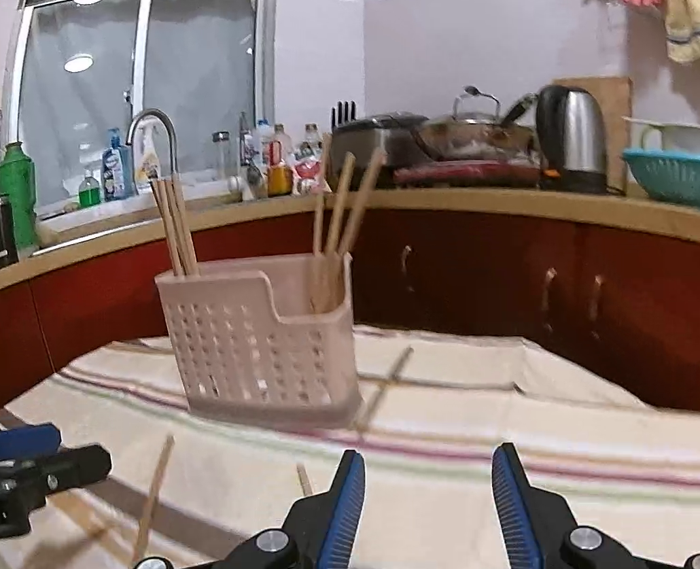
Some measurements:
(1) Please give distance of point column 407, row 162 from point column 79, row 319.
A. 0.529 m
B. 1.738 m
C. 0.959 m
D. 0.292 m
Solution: C. 0.959 m
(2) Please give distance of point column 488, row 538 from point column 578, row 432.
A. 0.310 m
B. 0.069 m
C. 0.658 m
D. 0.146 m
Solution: D. 0.146 m
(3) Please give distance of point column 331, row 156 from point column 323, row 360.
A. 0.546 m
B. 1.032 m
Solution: B. 1.032 m
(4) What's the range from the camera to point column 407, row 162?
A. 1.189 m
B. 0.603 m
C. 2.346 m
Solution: A. 1.189 m
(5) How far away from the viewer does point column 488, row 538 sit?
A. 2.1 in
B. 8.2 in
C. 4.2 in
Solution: B. 8.2 in
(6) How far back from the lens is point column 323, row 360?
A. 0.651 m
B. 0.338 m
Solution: B. 0.338 m
